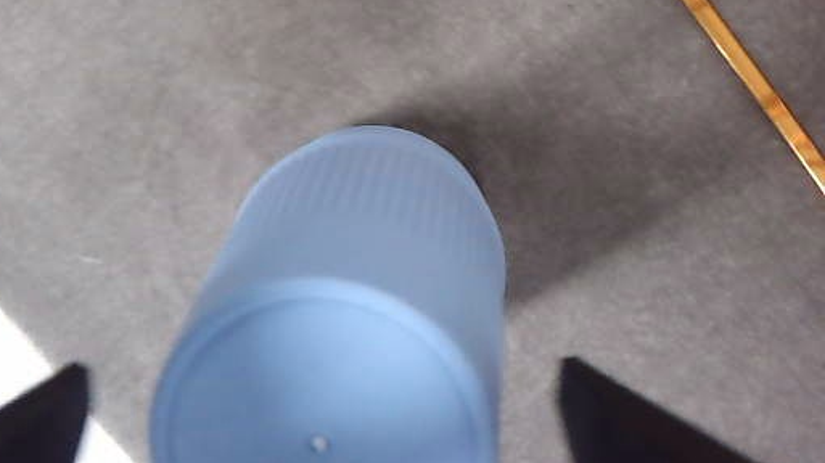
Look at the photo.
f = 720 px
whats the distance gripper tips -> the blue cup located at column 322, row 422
approximately 0.8 cm
